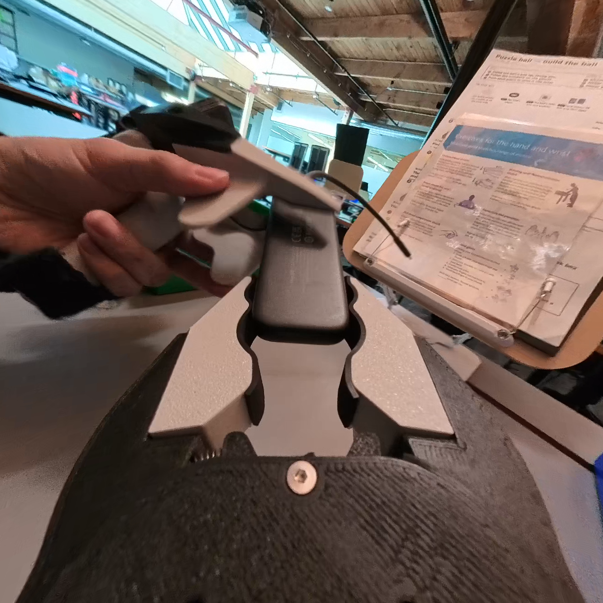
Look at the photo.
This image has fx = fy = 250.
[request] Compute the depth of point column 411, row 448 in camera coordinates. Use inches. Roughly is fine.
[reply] 2 inches
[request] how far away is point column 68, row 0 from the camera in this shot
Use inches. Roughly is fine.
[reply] 157 inches
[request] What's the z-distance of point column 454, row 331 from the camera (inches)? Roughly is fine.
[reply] 70 inches
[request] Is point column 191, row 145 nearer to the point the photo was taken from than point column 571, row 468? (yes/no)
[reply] Yes
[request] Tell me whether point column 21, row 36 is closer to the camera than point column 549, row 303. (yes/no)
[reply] No
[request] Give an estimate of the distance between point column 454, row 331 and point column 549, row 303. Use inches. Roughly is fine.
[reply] 67 inches
